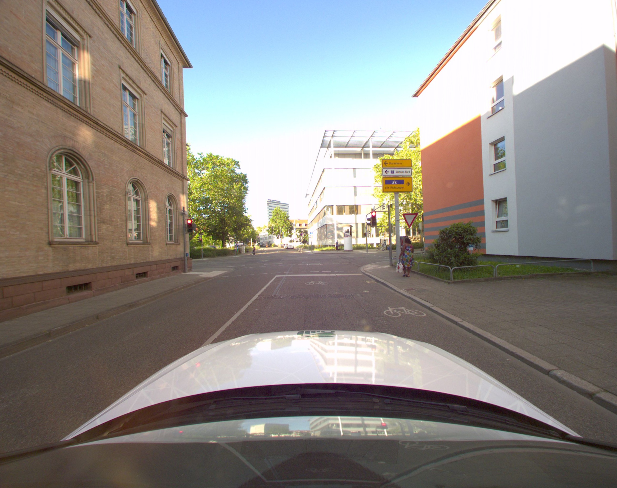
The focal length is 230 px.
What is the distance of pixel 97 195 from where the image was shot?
8.05 metres

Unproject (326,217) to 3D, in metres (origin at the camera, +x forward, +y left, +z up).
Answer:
(47.07, -2.87, 5.12)

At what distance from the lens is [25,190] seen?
5.78 meters

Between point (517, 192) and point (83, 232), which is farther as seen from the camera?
point (517, 192)

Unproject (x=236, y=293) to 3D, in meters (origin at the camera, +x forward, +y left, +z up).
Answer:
(7.62, 2.54, -1.66)

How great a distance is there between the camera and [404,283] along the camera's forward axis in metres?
8.14

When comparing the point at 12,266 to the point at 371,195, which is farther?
the point at 371,195

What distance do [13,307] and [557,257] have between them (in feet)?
55.0

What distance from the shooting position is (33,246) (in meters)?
5.94

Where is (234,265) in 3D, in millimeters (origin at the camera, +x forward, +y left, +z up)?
(18584, 6302, -1815)

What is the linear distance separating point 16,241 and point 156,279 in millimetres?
5803

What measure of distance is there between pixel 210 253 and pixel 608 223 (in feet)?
121

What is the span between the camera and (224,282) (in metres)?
10.4

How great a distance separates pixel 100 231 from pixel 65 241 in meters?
1.14

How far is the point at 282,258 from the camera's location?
79.6 ft

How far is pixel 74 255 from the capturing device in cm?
705

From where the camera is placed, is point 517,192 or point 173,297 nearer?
point 173,297

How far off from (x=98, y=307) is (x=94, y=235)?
300 centimetres

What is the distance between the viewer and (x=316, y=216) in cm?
6584

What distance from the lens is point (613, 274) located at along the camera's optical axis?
24.1ft

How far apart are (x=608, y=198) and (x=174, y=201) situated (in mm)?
18602

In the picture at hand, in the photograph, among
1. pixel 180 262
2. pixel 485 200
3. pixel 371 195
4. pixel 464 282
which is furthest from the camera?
pixel 371 195

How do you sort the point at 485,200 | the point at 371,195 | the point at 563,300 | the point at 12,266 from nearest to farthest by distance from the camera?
the point at 563,300 < the point at 12,266 < the point at 485,200 < the point at 371,195
